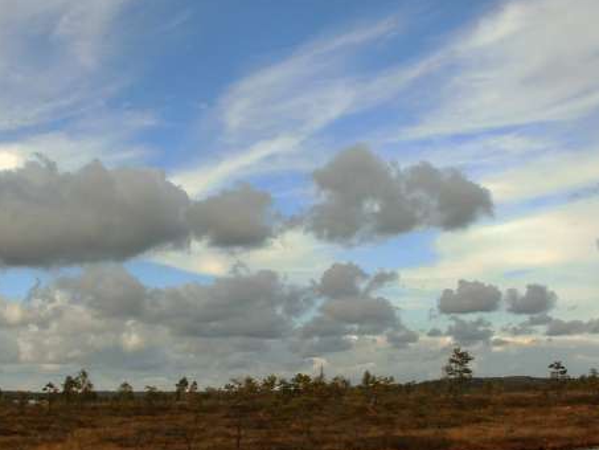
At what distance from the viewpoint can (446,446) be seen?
5968cm

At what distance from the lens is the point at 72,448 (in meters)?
51.0

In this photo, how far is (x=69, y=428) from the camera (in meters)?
67.5

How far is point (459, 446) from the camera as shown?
59.6 m

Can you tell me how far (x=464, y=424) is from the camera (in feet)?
256

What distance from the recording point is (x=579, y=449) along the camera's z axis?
60.6 m
